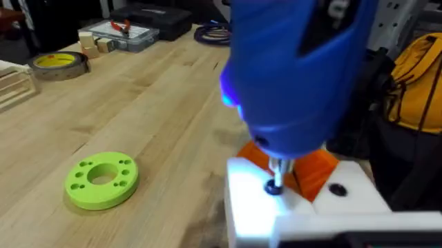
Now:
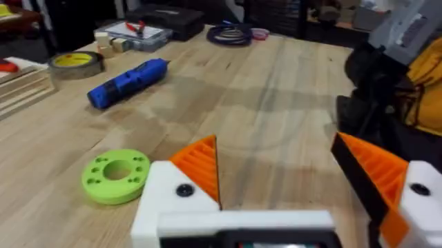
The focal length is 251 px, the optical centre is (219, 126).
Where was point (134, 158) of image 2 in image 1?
[120, 161]
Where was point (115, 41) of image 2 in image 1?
[100, 41]
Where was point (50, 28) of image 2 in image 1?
[32, 28]
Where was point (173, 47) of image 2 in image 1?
[159, 47]
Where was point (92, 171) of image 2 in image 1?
[76, 175]
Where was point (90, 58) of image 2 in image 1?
[74, 58]
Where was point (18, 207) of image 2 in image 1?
out of view
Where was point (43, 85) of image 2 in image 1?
[24, 87]
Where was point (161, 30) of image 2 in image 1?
[148, 30]
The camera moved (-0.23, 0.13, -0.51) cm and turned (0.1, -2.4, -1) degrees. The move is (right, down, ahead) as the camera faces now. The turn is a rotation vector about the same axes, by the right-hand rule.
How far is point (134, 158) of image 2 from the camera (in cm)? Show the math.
Same point in image 1: (120, 161)
Lens distortion: small
With the camera's turn undone = (120, 161) rotated by (-0.1, 2.4, 1) degrees = (131, 159)
Shift in x = 131 - 134 = -3 px, too small to triangulate
Estimated depth ≈ 36.1 cm
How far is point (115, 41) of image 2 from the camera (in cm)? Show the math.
Same point in image 1: (100, 41)
Lens distortion: small
With the camera's turn undone = (100, 41) rotated by (-0.1, 2.4, 1) degrees = (114, 41)
Shift in x = 114 - 115 = -1 px, too small to triangulate
Estimated depth ≈ 69.2 cm
